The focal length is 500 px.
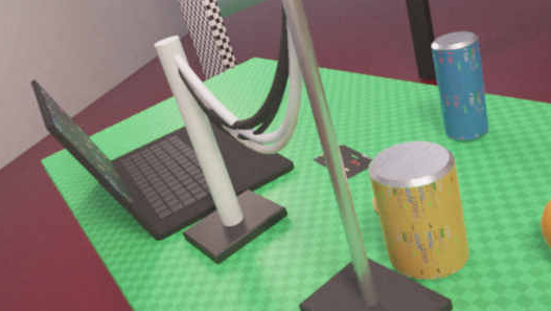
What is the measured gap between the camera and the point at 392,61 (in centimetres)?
274.4

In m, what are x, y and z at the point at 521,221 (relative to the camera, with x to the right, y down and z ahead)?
(0.240, 0.064, 0.516)

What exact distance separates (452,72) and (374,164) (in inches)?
8.97

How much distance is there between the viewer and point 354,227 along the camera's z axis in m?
0.413

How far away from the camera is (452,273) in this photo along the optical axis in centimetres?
47.2

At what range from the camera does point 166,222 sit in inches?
26.30

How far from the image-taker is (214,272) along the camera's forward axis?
56.9 centimetres

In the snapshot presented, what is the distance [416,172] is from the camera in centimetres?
43.8

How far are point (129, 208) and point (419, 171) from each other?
0.359m

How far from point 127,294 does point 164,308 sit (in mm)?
64

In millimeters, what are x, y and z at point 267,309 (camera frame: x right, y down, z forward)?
(-9, 150, 499)

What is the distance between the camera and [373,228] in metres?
0.564

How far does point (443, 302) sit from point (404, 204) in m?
0.085

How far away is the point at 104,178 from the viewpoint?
591 mm
